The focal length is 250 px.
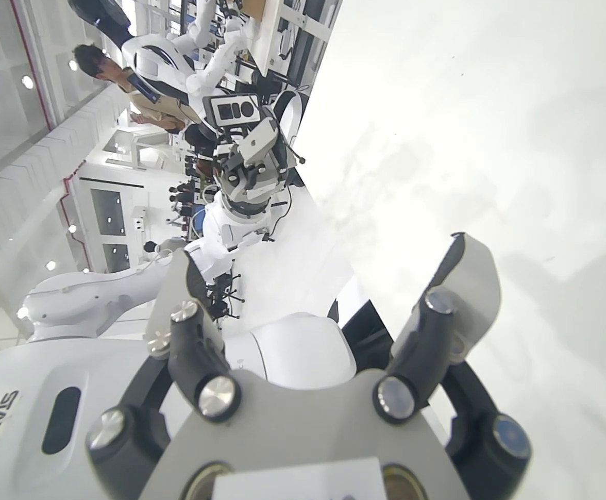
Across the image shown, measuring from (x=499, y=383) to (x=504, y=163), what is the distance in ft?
0.62

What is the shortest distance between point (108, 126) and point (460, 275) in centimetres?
667.2

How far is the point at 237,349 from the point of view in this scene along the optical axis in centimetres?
46.0

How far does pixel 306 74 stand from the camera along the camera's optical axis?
223.8 cm

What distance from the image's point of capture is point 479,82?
0.21m

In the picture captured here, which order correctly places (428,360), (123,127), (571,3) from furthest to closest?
1. (123,127)
2. (571,3)
3. (428,360)

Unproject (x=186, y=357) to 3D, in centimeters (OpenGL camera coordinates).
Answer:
(-3.4, -3.2, -7.2)

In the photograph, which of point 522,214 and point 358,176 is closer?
point 522,214

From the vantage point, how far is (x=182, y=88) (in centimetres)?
134.8

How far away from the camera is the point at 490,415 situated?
0.210 ft

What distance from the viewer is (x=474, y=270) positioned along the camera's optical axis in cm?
7.6

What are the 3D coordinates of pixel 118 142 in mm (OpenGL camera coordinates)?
(-3750, 2215, -4785)

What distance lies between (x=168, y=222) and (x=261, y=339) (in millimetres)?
5451

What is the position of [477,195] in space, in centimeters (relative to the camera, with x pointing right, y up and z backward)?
(16.9, 5.3, -21.1)

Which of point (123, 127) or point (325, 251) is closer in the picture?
point (325, 251)

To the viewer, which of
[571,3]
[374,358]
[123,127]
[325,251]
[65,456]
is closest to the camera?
[571,3]

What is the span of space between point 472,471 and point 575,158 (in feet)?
0.72

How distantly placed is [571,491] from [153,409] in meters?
0.27

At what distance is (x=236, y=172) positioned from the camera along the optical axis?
246 millimetres

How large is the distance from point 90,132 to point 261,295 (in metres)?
4.67

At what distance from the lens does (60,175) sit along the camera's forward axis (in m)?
4.11

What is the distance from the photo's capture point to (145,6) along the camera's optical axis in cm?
366.8

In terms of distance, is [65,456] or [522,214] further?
[65,456]
